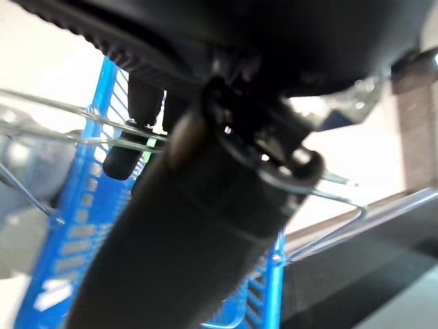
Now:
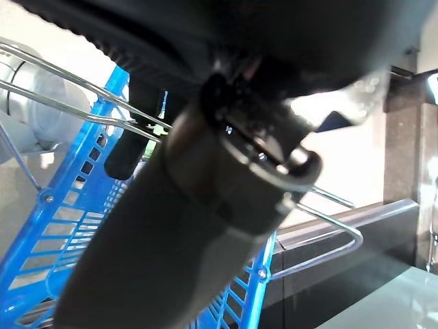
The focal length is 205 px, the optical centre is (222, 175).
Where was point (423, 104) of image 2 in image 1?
[433, 84]
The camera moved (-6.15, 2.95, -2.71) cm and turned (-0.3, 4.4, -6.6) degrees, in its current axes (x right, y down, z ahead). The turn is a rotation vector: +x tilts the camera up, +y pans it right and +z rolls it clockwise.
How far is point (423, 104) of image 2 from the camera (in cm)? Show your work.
Same point in image 1: (433, 84)
Lens distortion: too large to triangulate
Depth by eye ≈ 87.9 cm
